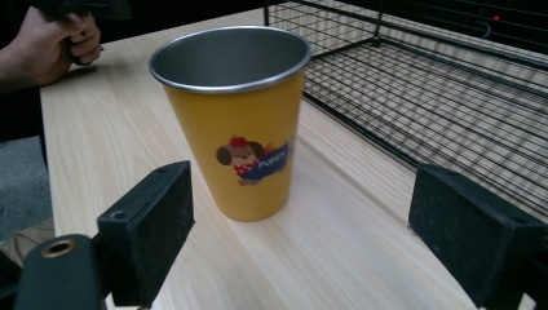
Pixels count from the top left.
Tell me the distance between the camera and the cup at (235, 123).
0.137 meters.
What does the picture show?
A yellow metal cup with a cartoon dog on it stands on a light wooden table between two black gripper fingers.
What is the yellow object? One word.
Cup
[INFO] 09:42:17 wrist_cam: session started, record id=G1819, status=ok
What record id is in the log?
The record id in the log is G1819.
Say the depth of the surface at (542, 133).
0.260 meters.
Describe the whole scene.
A yellow cup with a silver rim and a cartoon dog print stands on a pale wood-grain table. Behind it to the right is a black wire rack, and a person's hand holding something dark is at the upper left. Two black gripper fingers reach in from the lower left and right.
Could you check if the surface at (310, 98) is closer to the camera than 0.4 meters? Answer yes or no.
Yes.
Give an estimate of the distance between the surface at (425, 193) and the cup at (235, 123).
0.086 meters.
